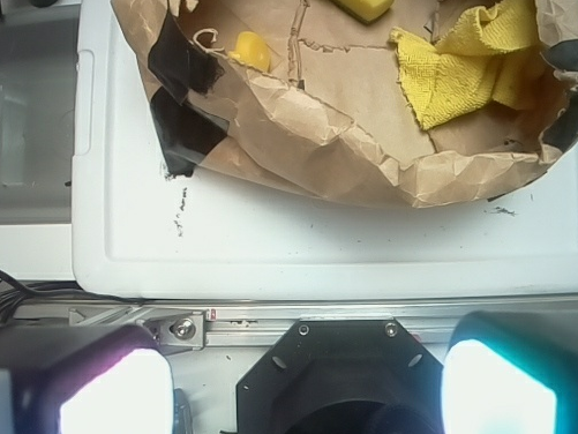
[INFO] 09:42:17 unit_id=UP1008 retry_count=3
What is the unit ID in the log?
UP1008
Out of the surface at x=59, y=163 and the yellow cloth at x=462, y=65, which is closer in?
yellow cloth at x=462, y=65
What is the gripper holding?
Nothing
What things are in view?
A paper bag with a yellow cloth and other yellow items inside, a white plastic lid or tray, a metal rail, a black mount, cables and two gripper fingers.
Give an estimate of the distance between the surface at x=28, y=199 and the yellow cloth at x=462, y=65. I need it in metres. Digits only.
0.342
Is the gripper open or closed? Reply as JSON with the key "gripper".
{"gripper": "open"}
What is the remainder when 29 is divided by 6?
The remainder is 5
